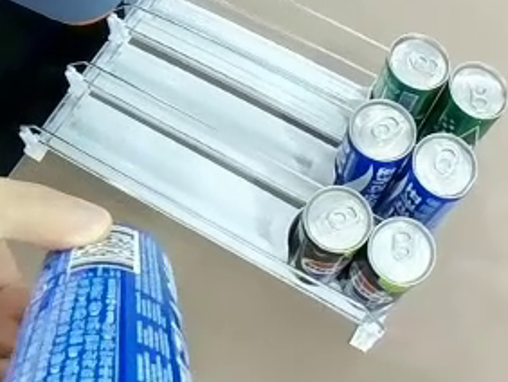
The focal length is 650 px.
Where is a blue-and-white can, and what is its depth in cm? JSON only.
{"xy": [379, 141], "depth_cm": 46.3}
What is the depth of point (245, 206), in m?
0.598
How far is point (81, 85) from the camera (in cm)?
64.6
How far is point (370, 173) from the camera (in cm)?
48.4
